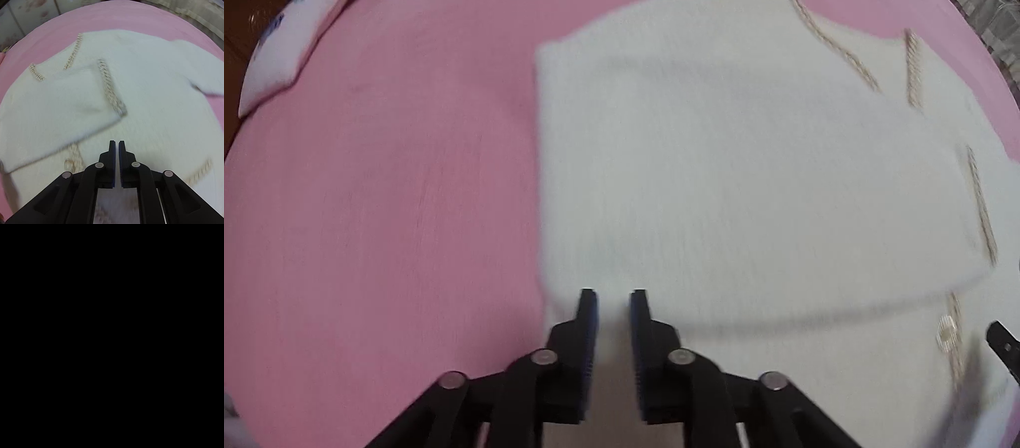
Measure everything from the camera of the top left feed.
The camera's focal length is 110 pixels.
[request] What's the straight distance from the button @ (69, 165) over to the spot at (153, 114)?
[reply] ~12.8 centimetres
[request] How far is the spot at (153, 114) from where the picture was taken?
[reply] ~13.0 centimetres
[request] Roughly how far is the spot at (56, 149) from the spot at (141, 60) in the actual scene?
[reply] ~19.4 centimetres
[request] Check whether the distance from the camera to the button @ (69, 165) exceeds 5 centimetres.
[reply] yes
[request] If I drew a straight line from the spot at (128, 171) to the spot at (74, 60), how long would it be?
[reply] ~20.3 centimetres
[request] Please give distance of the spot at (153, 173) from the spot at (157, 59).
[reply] ~18.0 centimetres
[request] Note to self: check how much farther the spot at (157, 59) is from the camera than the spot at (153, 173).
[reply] ~9.6 centimetres
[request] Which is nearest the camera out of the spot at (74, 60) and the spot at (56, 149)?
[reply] the spot at (56, 149)
